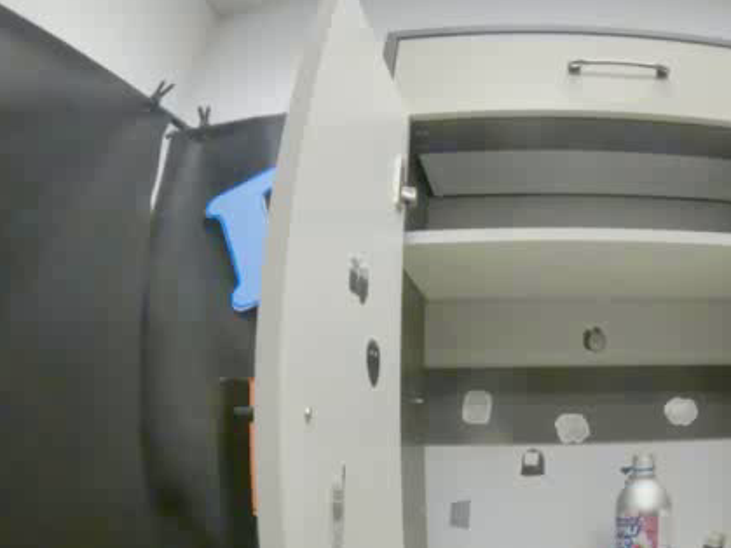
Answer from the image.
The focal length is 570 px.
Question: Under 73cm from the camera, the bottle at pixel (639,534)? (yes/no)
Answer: yes

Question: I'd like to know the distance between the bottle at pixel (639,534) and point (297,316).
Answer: Best guess: 43.4cm.

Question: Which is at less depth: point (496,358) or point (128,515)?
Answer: The closer one is point (496,358).

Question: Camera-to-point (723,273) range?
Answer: Somewhere near 55.3cm.

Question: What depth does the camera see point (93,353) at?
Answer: Around 93.6cm.

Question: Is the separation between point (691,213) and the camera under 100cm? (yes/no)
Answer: yes

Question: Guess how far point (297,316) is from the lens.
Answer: The camera is 28.3cm from point (297,316).

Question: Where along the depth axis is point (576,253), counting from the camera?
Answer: Roughly 55.0cm from the viewpoint.

